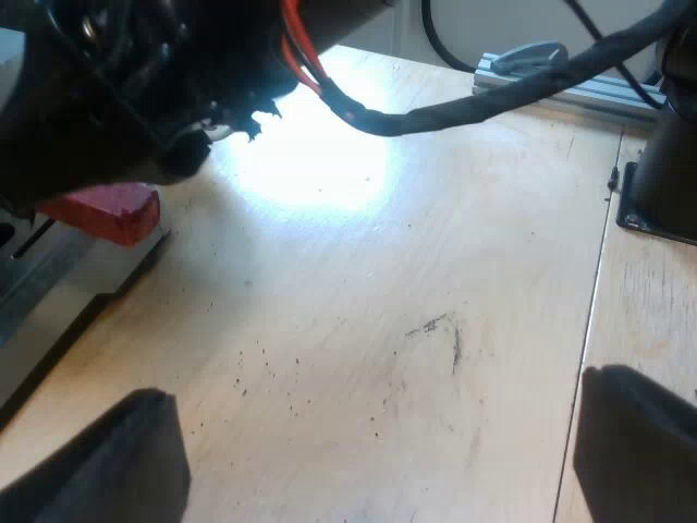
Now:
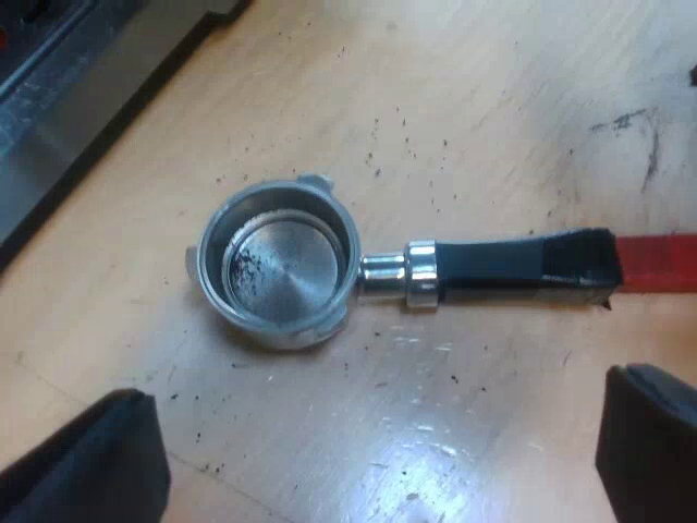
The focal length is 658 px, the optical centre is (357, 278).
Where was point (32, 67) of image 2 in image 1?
out of view
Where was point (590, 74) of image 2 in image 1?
[402, 295]
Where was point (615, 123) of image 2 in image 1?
[425, 327]
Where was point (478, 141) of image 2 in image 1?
[323, 356]
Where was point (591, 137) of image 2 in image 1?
[409, 340]
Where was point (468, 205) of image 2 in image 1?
[320, 406]
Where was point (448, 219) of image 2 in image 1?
[304, 420]
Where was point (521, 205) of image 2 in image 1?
[361, 399]
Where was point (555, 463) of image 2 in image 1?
out of view
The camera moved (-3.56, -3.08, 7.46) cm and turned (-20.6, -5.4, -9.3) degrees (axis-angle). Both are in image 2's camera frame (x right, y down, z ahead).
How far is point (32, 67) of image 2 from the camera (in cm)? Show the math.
Match in image 1: out of view, so can't triangulate
Depth ≈ 24.6 cm
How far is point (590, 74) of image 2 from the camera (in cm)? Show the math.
Match in image 1: (402, 295)
Lens distortion: small
Corrected for the turn = (402, 295) rotated by (20.6, 5.4, 9.3) degrees = (486, 63)
Disparity in x = 486 − 590 = -104 px
Pixels from centre = 486 − 357 = 129 px
Depth = (focal length × move right − pixels from centre × move ahead) / disparity = (658 × (-3.56) − 129 × 7.46) / (-104) = (-2342.48 − 962.34) / (-104) = -3304.82 / (-104) = 31.8 cm
